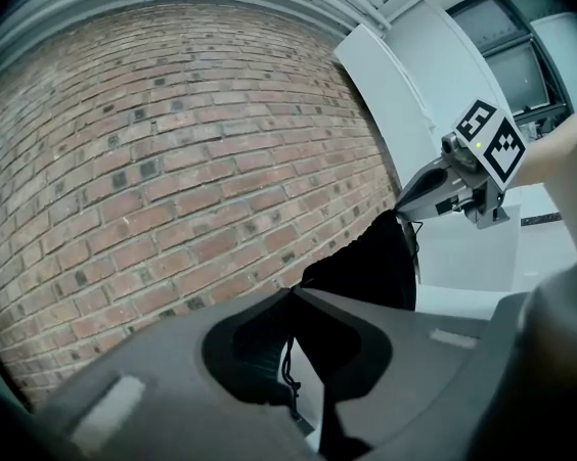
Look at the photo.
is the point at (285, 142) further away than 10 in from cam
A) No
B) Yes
B)
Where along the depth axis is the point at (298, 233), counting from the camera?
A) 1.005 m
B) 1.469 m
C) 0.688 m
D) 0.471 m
D)
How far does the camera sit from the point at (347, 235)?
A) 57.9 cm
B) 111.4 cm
A)
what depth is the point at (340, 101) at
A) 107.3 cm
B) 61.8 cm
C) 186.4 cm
B)
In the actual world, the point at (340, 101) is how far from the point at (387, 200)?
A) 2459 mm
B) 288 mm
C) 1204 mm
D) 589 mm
D)
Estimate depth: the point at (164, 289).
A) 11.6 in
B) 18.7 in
A)
